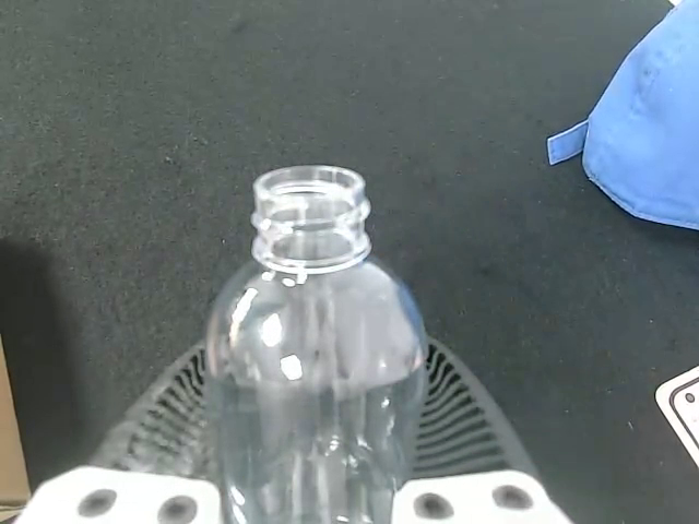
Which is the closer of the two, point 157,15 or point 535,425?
point 535,425

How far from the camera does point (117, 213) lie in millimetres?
277

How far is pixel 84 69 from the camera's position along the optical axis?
32.0 centimetres

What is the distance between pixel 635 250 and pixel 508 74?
0.453ft

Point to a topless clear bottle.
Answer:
[315,349]

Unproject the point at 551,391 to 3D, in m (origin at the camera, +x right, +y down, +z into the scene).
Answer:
(0.097, 0.065, 0.249)

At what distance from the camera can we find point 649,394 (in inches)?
9.83

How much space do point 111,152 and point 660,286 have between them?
12.65 inches

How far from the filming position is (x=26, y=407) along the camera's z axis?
23.7 centimetres

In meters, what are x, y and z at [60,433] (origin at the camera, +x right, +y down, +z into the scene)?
(-0.140, 0.081, 0.233)

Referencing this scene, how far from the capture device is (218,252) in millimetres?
270

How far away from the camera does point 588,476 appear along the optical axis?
0.234m

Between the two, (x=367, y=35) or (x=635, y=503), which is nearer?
(x=635, y=503)

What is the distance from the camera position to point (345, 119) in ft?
1.005

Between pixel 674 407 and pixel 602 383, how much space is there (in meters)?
0.035

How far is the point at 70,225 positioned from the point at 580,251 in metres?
0.284

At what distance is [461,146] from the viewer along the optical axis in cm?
30.1
